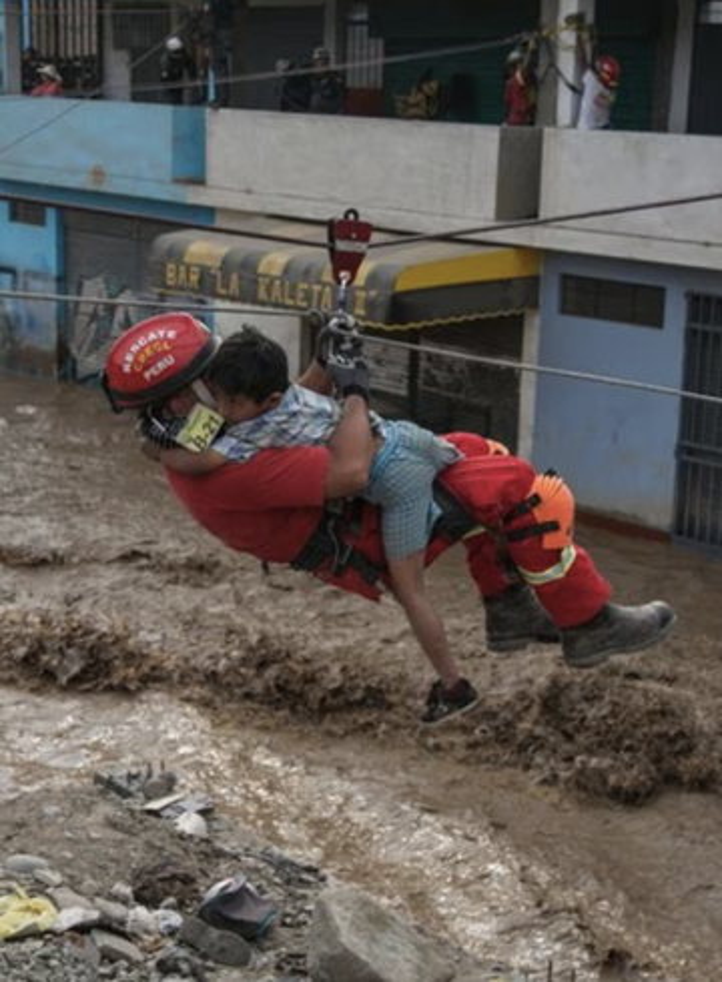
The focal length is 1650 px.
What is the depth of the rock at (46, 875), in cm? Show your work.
Endpoints: (35, 870), (61, 884)
Actual size ≈ 13.1 cm
Apparent size = sqrt((61 - 35)^2 + (884 - 870)^2) = 30 px
Depth = focal length * actual size / apparent size = 1650 * 13.1 / 30 = 720.5 cm
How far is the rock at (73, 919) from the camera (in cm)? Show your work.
Endpoints: (52, 926), (100, 918)
Actual size ≈ 20.0 cm
Apparent size = sqrt((100 - 52)^2 + (926 - 918)^2) = 49 px
Depth = focal length * actual size / apparent size = 1650 * 20.0 / 49 = 673.5 cm
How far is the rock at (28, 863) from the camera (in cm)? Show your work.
Endpoints: (2, 862), (48, 866)
Actual size ≈ 21.2 cm
Apparent size = sqrt((48 - 2)^2 + (866 - 862)^2) = 46 px
Depth = focal length * actual size / apparent size = 1650 * 21.2 / 46 = 760.4 cm
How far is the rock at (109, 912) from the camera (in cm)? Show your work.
Endpoints: (93, 904), (128, 914)
Actual size ≈ 15.5 cm
Apparent size = sqrt((128 - 93)^2 + (914 - 904)^2) = 36 px
Depth = focal length * actual size / apparent size = 1650 * 15.5 / 36 = 710.4 cm
